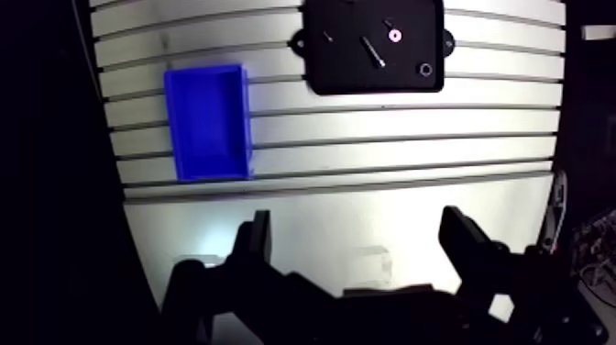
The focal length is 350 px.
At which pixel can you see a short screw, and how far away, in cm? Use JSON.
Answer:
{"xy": [327, 38], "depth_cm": 46.0}

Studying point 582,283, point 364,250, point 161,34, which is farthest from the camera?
point 582,283

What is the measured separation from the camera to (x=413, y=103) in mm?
508

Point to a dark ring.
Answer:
(426, 68)

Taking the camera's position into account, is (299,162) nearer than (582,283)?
Yes

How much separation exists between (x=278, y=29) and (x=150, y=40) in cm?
19.0

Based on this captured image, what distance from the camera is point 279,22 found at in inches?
18.13

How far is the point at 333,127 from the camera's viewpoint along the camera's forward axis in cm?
52.1

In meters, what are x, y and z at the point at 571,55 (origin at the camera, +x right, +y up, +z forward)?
(0.583, 0.254, 0.538)

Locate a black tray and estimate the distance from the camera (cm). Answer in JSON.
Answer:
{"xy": [349, 77], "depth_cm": 48.8}

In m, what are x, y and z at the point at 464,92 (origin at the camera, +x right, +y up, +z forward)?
(0.268, 0.133, 0.500)

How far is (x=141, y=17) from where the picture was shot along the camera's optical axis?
0.449m

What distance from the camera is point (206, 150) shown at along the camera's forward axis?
527 millimetres

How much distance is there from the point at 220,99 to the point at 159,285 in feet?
1.239

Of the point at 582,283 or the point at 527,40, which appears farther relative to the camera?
the point at 582,283

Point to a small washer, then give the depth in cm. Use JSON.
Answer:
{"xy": [393, 34], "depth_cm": 46.3}

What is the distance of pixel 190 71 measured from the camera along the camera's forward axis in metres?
0.416

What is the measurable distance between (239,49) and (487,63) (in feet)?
1.264

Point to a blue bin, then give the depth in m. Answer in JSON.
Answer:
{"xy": [209, 119], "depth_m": 0.509}

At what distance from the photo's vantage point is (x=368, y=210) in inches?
22.22

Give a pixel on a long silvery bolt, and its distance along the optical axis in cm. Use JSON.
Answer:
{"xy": [370, 51], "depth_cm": 46.8}

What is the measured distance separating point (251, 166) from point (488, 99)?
1.287ft

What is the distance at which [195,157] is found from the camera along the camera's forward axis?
523 millimetres
